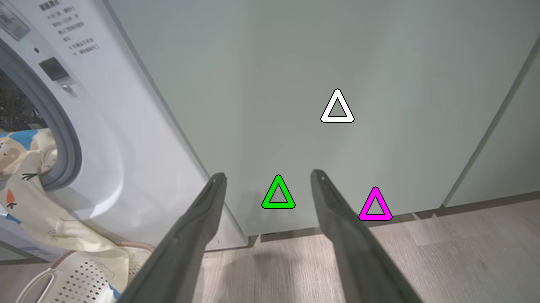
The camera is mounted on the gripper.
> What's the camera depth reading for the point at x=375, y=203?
391 millimetres.
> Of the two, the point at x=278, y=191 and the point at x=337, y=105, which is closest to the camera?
The point at x=337, y=105.
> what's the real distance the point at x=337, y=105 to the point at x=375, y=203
246 millimetres.
